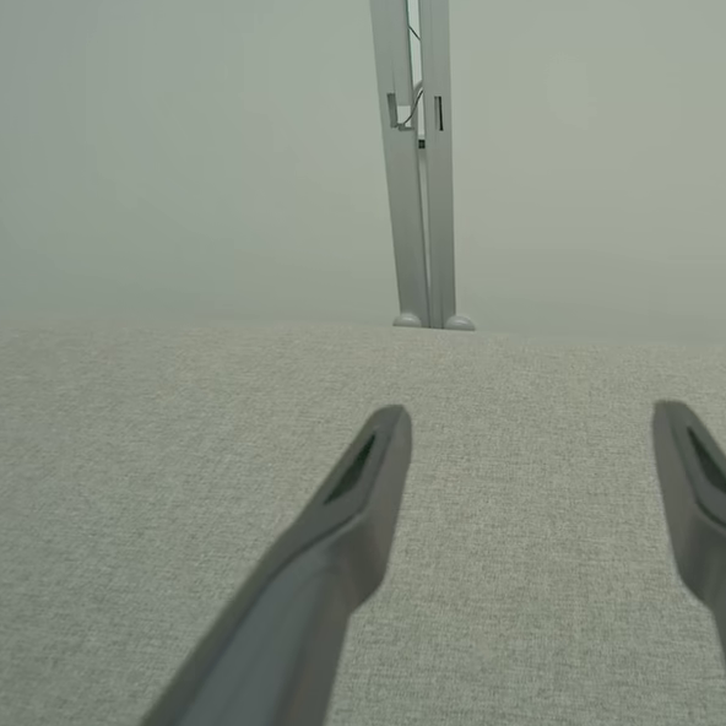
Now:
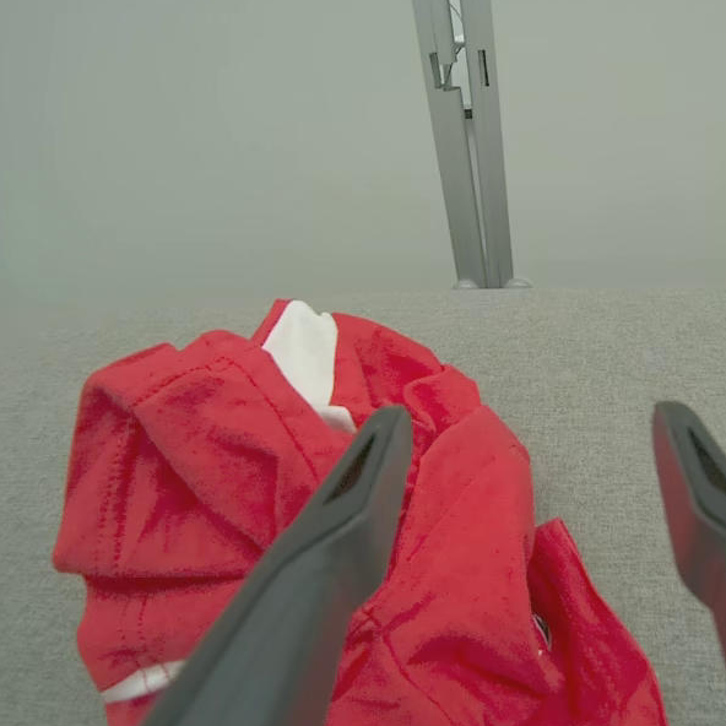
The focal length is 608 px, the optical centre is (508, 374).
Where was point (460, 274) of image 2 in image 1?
[403, 306]
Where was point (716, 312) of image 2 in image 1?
[631, 370]
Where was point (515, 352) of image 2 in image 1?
[434, 396]
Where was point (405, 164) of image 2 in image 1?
[355, 195]
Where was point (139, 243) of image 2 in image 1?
[76, 246]
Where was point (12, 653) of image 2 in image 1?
out of view
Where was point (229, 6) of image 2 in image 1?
[192, 25]
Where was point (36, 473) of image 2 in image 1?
out of view
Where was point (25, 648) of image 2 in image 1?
out of view
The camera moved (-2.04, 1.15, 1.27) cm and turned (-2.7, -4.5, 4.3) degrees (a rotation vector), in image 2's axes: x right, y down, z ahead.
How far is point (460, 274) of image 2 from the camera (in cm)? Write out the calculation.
Same point in image 1: (403, 306)
Lens distortion: small
With the camera's turn undone = (403, 306) rotated by (2.7, 4.5, -4.3) degrees = (445, 284)
Disparity in x = 445 - 460 = -15 px
Pixels from centre = 445 - 508 = -63 px
Depth = (focal length * move right - pixels from centre * move ahead) / disparity = (608 * (-2.04) - (-63) * 1.27) / (-15) = (-1240.32 - (-80.01)) / (-15) = -1160.31 / (-15) = 77.4 cm
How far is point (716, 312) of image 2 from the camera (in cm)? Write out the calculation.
Same point in image 1: (631, 370)
Lens distortion: small
With the camera's turn undone = (631, 370) rotated by (2.7, 4.5, -4.3) degrees = (680, 330)
Disparity in x = 680 - 716 = -36 px
Pixels from centre = 680 - 508 = 172 px
Depth = (focal length * move right - pixels from centre * move ahead) / disparity = (608 * (-2.04) - 172 * 1.27) / (-36) = (-1240.32 - 218.44) / (-36) = -1458.76 / (-36) = 40.5 cm
